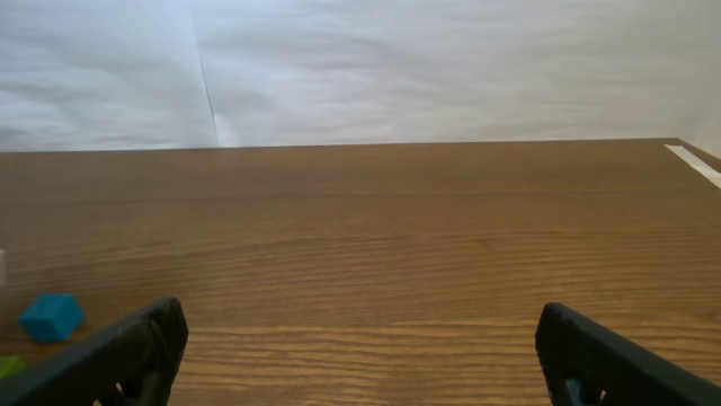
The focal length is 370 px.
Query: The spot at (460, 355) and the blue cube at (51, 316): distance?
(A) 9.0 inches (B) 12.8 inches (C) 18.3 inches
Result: B
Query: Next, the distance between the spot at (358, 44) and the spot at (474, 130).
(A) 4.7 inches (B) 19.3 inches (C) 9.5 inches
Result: C
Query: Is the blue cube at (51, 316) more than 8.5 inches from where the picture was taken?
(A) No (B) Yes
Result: B
